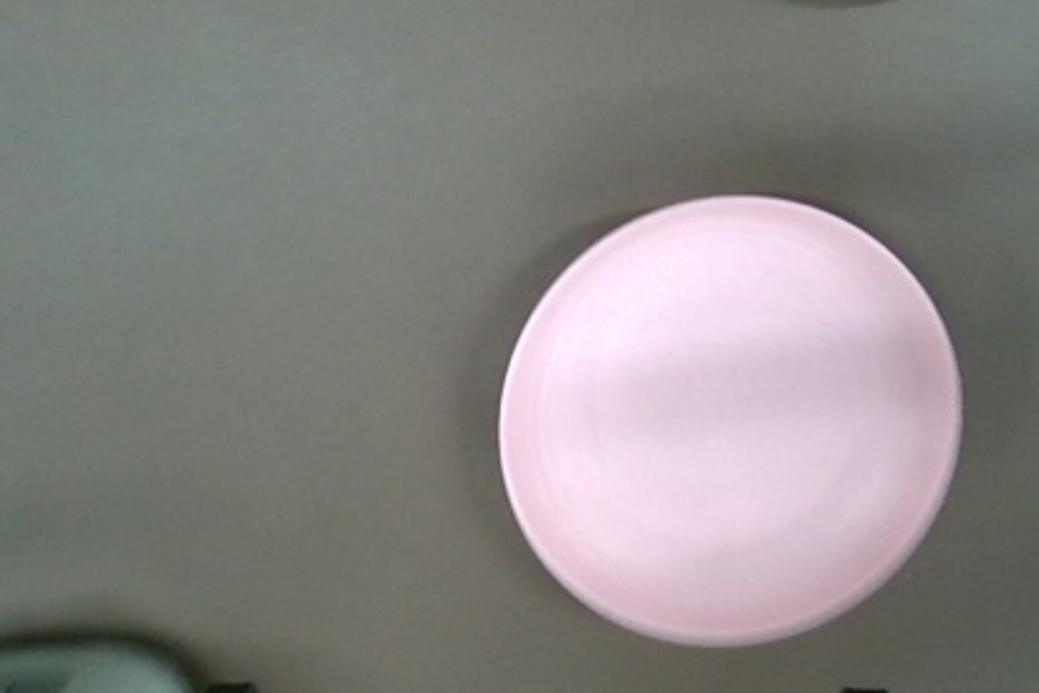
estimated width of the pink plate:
20.2 cm
